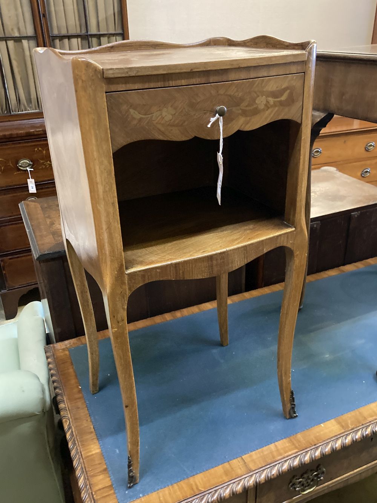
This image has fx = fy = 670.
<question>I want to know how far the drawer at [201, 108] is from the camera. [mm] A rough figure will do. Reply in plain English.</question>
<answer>Close to 1009 mm.</answer>
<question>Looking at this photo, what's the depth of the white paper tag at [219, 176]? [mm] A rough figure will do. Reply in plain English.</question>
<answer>Approximately 1073 mm.</answer>
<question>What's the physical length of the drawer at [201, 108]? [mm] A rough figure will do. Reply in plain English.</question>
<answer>I make the drawer at [201, 108] about 295 mm.</answer>
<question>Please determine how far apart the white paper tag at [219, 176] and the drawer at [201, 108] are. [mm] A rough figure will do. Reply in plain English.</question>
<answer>Just about 120 mm.</answer>
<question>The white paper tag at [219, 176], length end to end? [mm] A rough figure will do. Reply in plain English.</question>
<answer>close to 80 mm</answer>
